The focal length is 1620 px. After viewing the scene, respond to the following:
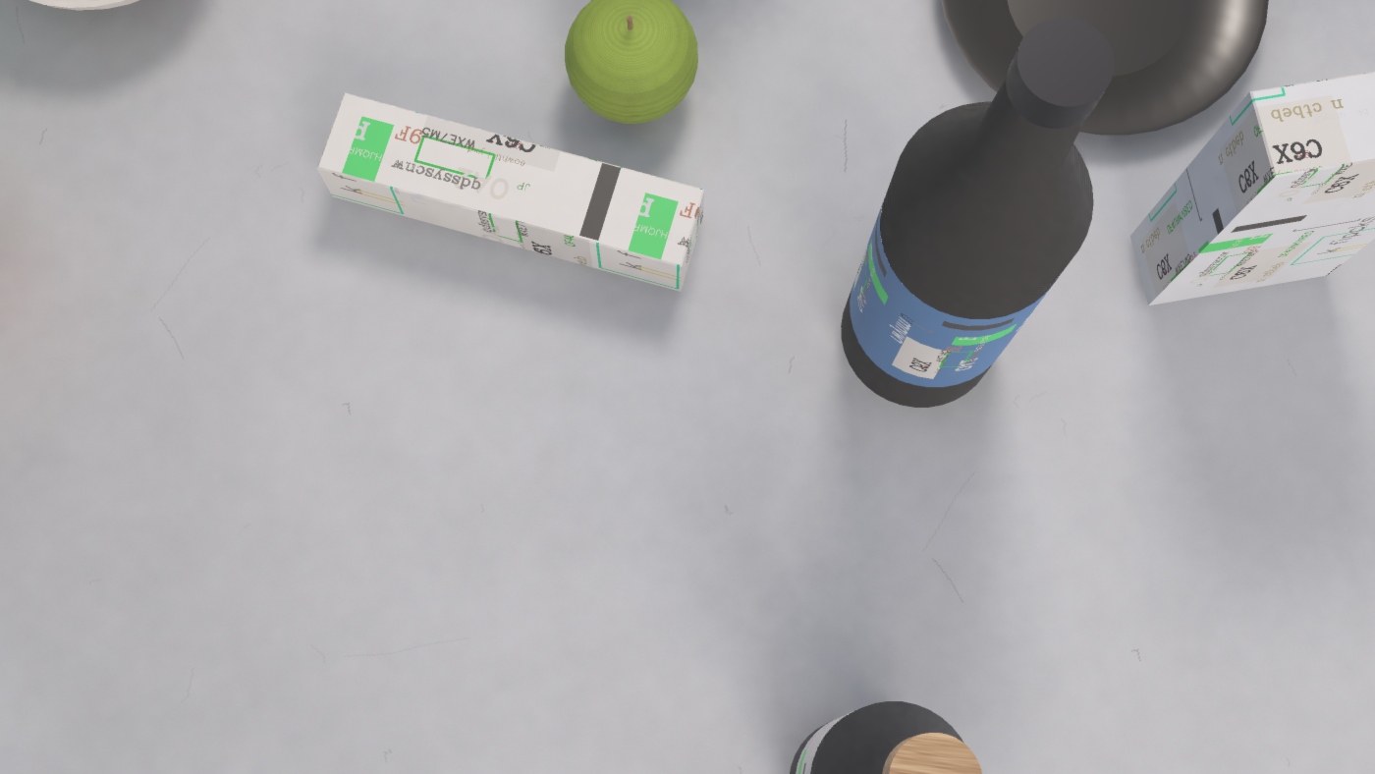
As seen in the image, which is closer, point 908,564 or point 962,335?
point 962,335

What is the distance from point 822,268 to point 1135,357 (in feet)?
0.519

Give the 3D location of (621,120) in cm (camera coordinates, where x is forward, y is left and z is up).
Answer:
(78.7, 3.2, 13.0)

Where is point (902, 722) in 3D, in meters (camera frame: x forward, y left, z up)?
(0.585, -0.077, -0.121)

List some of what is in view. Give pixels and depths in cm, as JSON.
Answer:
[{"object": "box", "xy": [1268, 194], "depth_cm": 65.0}]

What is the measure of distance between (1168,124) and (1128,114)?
0.77 inches

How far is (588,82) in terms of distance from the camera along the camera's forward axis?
0.772 metres

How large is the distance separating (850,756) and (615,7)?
37.5 cm

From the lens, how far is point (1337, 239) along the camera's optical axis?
735mm

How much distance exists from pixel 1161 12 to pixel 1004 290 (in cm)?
30.4

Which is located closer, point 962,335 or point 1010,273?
point 1010,273

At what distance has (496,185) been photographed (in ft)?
2.509

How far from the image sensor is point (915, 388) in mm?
748

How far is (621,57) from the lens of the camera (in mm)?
761

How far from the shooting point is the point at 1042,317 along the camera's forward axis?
793mm

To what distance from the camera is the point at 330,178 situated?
30.52 inches

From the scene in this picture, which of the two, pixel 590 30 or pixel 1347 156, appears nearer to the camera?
pixel 1347 156

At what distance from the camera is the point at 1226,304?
0.796 meters
